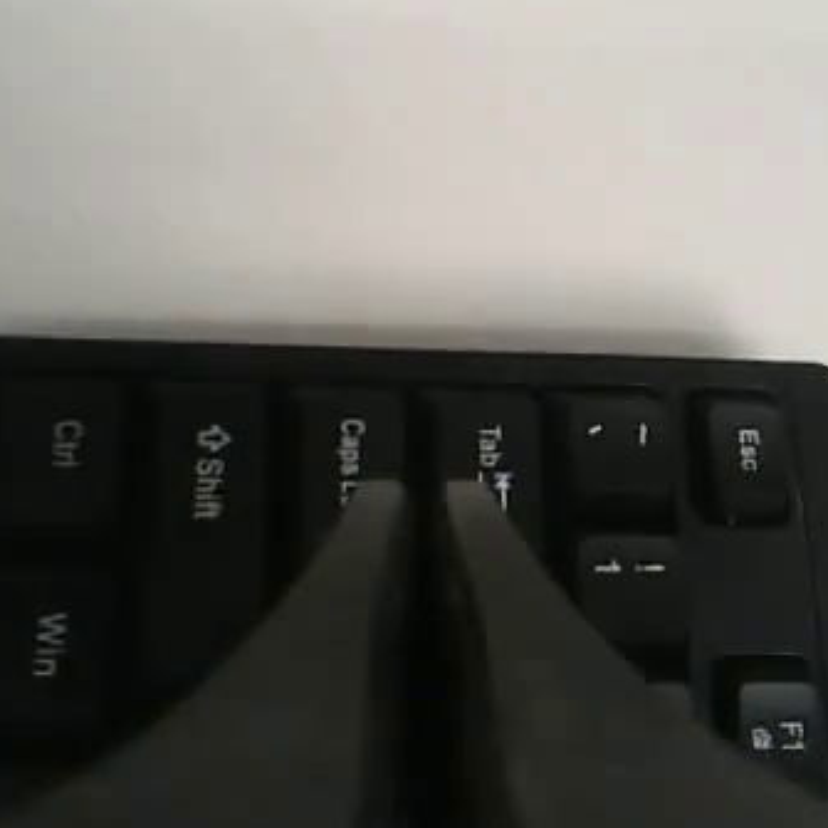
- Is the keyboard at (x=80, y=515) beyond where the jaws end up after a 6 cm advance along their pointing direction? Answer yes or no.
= No
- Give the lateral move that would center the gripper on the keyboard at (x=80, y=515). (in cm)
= left: 4.3
